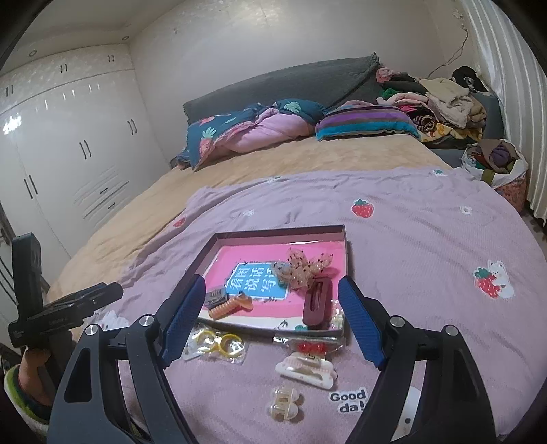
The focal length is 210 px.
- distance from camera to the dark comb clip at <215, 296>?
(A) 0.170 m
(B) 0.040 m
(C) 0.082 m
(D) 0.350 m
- (D) 0.350 m
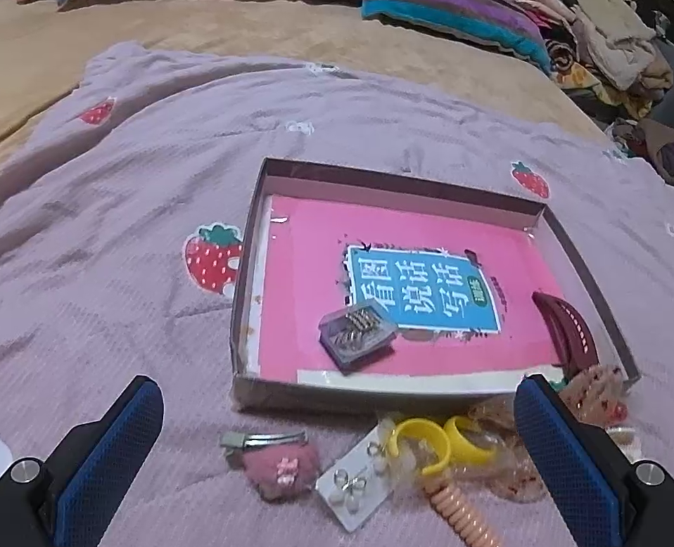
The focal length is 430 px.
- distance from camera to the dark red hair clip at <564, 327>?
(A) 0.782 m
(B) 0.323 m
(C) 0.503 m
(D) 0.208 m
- (B) 0.323 m
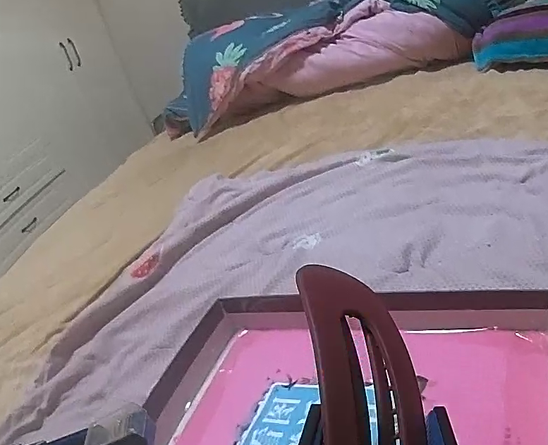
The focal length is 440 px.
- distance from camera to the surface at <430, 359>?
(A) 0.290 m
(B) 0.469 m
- (A) 0.290 m
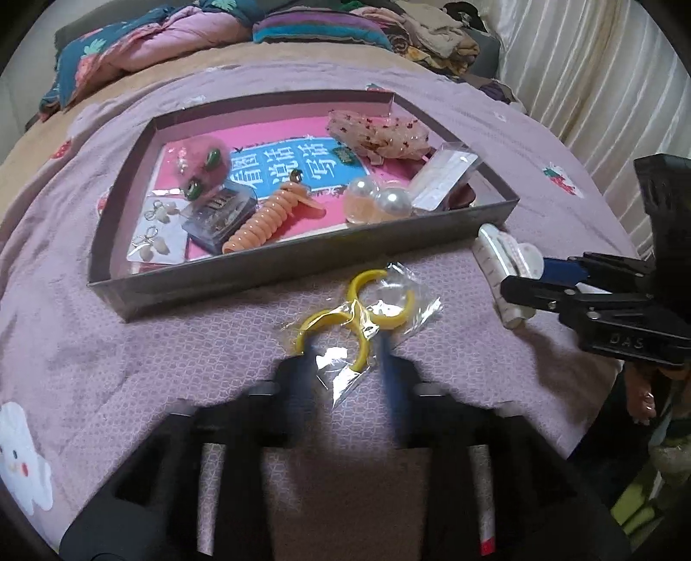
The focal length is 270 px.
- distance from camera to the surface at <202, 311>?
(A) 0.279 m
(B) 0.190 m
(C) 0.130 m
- (C) 0.130 m
